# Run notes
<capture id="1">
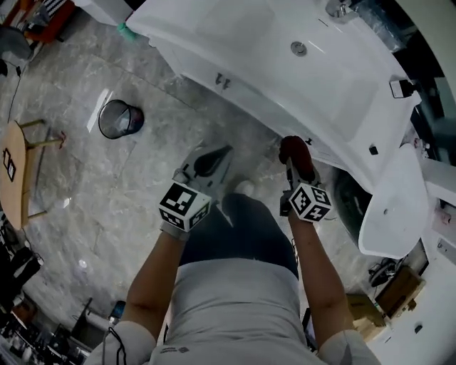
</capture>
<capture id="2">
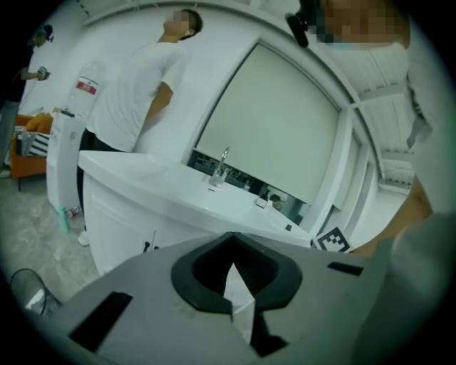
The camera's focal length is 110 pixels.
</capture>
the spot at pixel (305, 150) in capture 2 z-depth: 104 cm
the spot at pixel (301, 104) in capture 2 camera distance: 94 cm
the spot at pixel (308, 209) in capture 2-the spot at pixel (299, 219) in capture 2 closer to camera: the spot at pixel (308, 209) in capture 2
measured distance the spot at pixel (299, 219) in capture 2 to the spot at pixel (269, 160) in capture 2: 110 cm
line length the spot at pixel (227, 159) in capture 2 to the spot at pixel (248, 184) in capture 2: 59 cm
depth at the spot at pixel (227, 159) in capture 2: 91 cm
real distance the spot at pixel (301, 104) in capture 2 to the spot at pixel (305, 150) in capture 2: 55 cm
